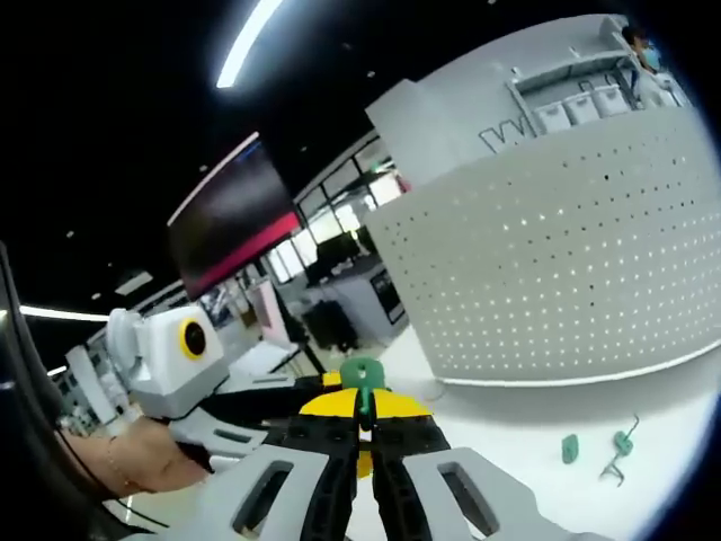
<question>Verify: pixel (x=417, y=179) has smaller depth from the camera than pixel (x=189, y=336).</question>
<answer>Nope</answer>
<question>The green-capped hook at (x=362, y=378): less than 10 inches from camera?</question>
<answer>Yep</answer>
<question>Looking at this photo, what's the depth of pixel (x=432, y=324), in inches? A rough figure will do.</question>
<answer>Roughly 16 inches</answer>
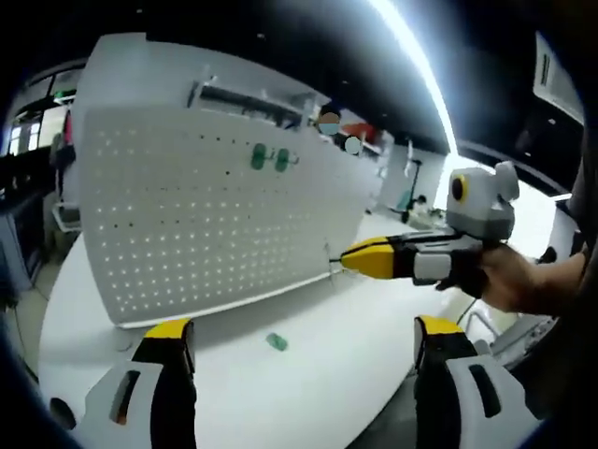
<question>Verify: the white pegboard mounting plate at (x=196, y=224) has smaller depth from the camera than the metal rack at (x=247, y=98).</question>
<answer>Yep</answer>
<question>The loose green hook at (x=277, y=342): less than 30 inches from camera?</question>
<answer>Yep</answer>
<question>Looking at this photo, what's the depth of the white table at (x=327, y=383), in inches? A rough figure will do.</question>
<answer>Roughly 10 inches</answer>
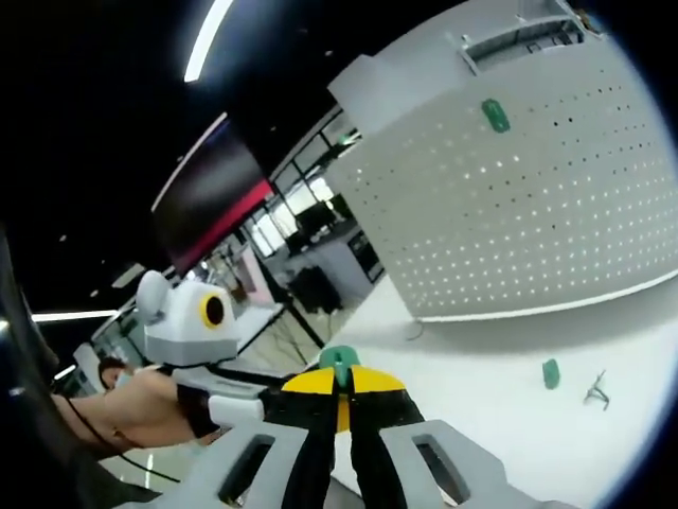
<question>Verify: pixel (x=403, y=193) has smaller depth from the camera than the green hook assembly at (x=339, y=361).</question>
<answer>Nope</answer>
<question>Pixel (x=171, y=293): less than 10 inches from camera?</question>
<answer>Yep</answer>
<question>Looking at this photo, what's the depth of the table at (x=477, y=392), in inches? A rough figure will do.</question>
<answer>Roughly 9 inches</answer>
